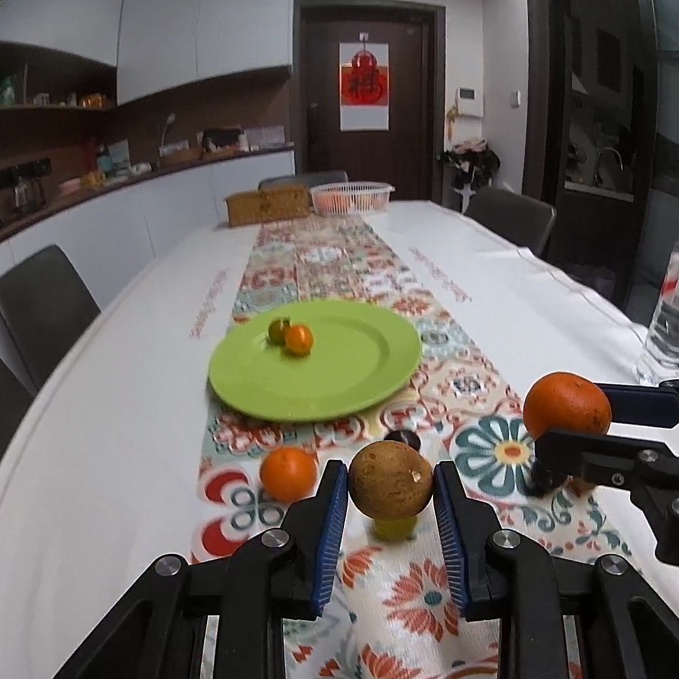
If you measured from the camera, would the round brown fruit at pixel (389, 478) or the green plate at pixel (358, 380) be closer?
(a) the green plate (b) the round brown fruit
b

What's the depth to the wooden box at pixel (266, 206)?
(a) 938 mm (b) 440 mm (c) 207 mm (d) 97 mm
a

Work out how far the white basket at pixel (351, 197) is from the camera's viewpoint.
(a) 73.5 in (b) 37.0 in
b

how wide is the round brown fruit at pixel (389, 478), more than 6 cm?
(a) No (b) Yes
a

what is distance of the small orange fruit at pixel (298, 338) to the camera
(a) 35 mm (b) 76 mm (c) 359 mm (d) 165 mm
c

